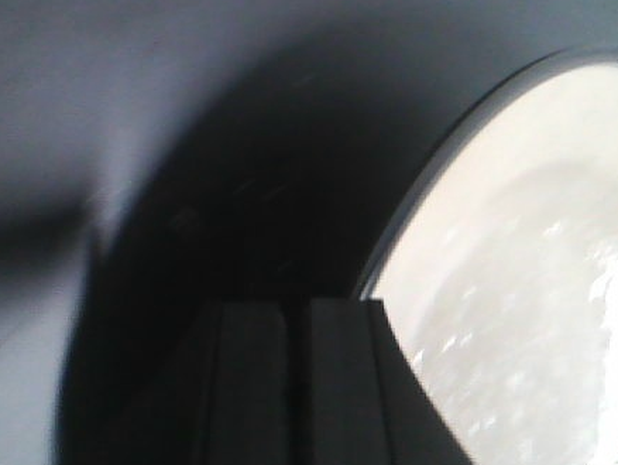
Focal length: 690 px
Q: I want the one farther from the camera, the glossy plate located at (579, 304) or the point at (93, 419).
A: The glossy plate located at (579, 304).
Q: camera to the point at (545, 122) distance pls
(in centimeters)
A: 19.8 cm.
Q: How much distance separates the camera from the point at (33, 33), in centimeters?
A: 12.3 cm.
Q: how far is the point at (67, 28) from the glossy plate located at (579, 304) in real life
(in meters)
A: 0.184 m.
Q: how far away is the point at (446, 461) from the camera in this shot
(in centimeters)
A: 8.3 cm.
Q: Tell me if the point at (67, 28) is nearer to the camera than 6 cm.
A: No.
